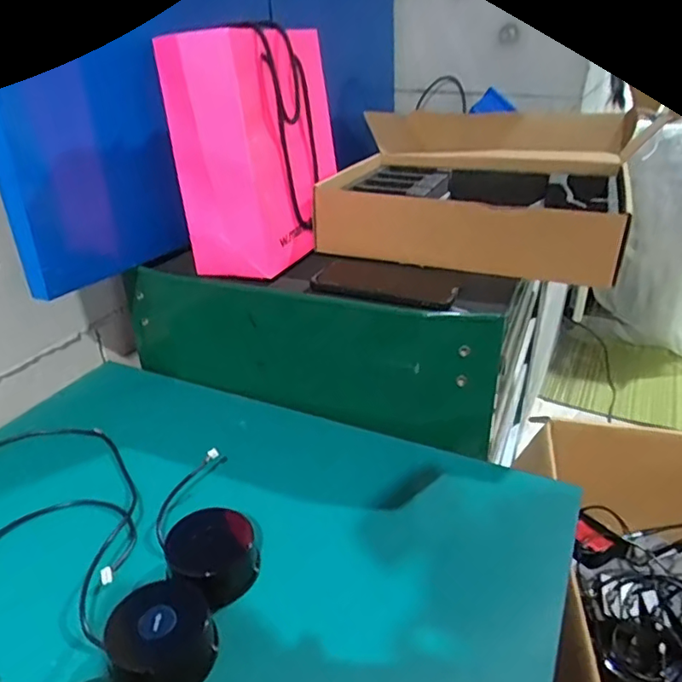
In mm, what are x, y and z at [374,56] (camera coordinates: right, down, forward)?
(75, -630, 1301)

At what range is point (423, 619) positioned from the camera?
0.443 metres

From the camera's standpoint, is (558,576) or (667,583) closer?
(558,576)

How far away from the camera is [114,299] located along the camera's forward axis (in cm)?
75.9

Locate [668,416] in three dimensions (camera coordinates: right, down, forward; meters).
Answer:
(1.234, 0.285, 2.176)

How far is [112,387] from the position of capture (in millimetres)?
716

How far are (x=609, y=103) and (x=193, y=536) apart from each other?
2.456m

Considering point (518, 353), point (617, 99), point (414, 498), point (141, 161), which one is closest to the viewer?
point (414, 498)

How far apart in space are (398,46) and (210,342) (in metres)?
0.926

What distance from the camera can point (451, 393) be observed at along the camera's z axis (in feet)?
2.001

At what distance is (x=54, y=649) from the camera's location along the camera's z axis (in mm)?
416

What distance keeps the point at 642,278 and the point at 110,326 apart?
2.228m

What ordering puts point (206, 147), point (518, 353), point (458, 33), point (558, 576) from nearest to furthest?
1. point (558, 576)
2. point (206, 147)
3. point (518, 353)
4. point (458, 33)

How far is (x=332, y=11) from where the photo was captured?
1.245 meters

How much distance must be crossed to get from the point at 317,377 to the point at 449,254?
224 millimetres

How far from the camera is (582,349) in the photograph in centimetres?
243.4

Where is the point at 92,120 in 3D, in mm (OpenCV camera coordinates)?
(-284, -251, 670)

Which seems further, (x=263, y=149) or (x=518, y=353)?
(x=518, y=353)

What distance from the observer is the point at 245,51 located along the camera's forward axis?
0.585m

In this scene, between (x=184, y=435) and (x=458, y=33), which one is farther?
(x=458, y=33)

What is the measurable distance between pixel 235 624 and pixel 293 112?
0.528 metres

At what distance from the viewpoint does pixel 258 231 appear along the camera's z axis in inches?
24.83

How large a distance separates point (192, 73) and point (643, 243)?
1.971 metres
